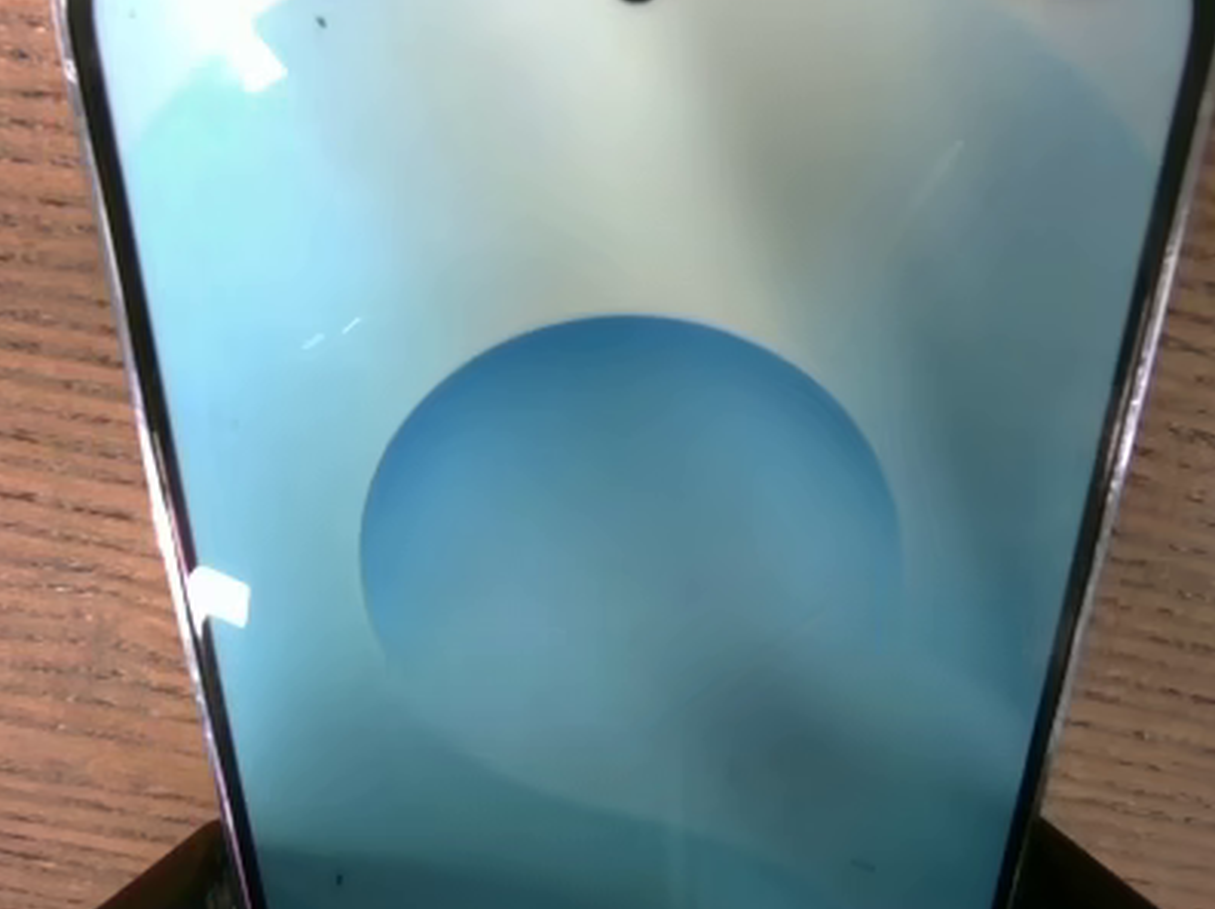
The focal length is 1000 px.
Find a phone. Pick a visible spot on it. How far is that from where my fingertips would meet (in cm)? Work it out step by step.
Where the fingertips would meet: pixel (621, 874), depth ≈ 9.5 cm
Phone: pixel (641, 264), depth ≈ 6.2 cm
Forward = object depth - fingertip depth = 6.2 - 9.5 = -3.3 cm
Right of the fingertips ≈ 0.2 cm
Down from the fingertips ≈ -5.0 cm
Distance = sqrt(forward^2 + right^2 + down^2) = sqrt((-3.3)^2 + 0.2^2 + (-5.0)^2) = 6.0 cm
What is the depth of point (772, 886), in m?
0.083
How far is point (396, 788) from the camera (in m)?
0.077
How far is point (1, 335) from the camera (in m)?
0.075
